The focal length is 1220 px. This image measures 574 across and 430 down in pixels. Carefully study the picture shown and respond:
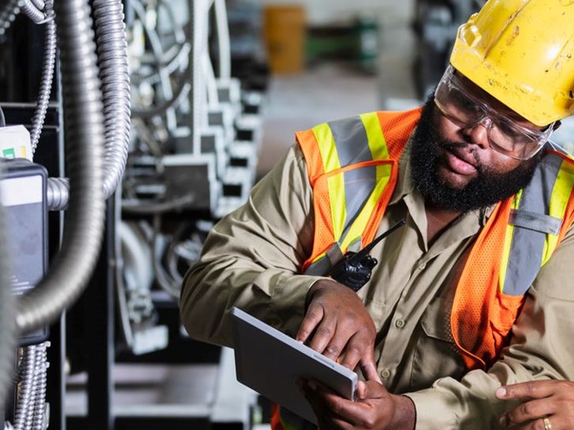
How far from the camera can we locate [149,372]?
15.8ft

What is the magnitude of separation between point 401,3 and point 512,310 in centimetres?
986

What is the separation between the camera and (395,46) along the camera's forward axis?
10.7 meters

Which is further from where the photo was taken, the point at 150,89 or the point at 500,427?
the point at 150,89

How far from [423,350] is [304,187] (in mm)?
420

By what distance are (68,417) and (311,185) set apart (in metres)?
1.88

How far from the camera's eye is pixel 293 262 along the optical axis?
2.57 m

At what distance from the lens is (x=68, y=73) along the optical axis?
128 cm

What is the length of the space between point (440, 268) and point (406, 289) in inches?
3.3

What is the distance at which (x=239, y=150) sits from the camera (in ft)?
19.8

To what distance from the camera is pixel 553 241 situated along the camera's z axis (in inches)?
96.0

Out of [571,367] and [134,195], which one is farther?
[134,195]

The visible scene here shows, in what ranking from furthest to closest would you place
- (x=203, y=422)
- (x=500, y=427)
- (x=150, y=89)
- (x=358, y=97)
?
(x=358, y=97), (x=150, y=89), (x=203, y=422), (x=500, y=427)

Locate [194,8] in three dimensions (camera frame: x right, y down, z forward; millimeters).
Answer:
(-285, -639, 3787)

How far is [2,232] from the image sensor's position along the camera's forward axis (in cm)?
114

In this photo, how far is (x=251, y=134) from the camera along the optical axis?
681 centimetres

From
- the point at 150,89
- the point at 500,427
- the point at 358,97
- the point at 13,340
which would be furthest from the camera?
the point at 358,97

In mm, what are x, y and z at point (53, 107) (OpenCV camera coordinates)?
(-522, -242, 2769)

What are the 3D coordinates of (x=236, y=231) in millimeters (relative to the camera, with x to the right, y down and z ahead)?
(-105, 34, 2568)

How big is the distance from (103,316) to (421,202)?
1.21m

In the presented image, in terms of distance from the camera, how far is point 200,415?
3968 mm

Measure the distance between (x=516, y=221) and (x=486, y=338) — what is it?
0.80 ft

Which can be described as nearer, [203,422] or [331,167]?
[331,167]
